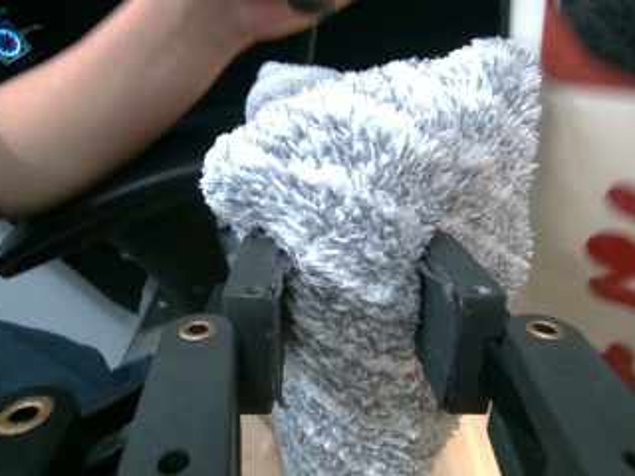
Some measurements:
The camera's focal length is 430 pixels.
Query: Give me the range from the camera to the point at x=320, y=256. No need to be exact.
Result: 8 centimetres
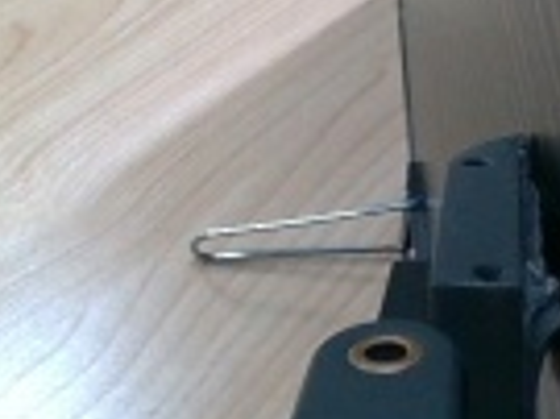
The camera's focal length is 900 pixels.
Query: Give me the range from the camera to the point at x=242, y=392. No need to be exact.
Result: 28 centimetres
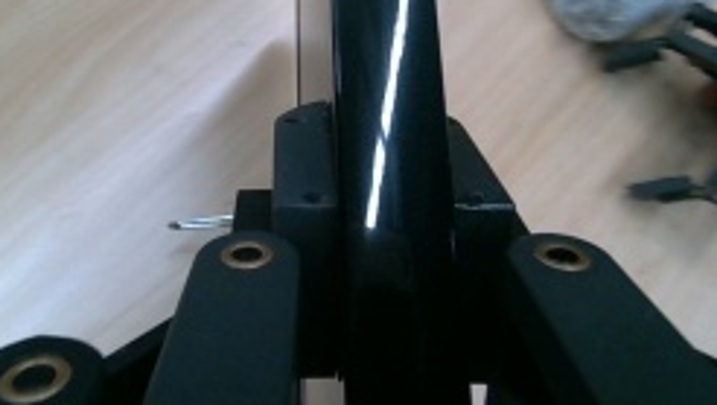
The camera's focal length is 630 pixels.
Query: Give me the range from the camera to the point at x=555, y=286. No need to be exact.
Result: 7 centimetres
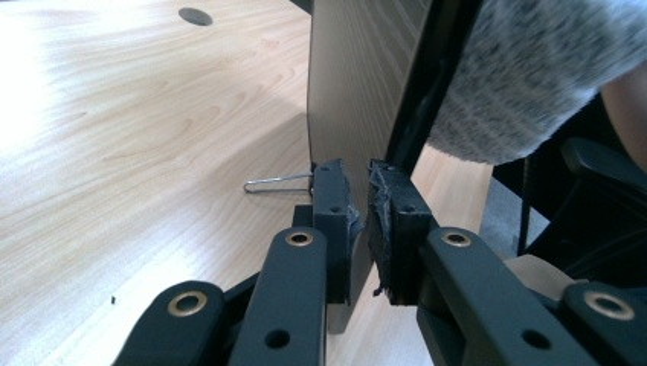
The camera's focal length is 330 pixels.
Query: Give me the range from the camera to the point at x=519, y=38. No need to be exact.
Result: 13 centimetres
